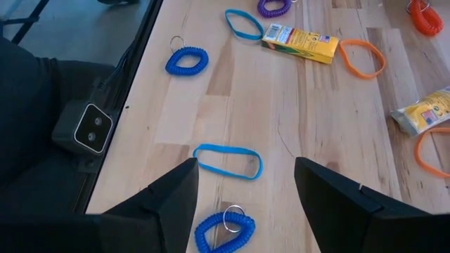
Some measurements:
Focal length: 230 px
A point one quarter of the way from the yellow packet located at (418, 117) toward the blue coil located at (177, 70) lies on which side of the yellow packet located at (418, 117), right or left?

left

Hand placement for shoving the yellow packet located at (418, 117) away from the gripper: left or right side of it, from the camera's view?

left

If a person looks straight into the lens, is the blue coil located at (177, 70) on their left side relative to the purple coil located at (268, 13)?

no

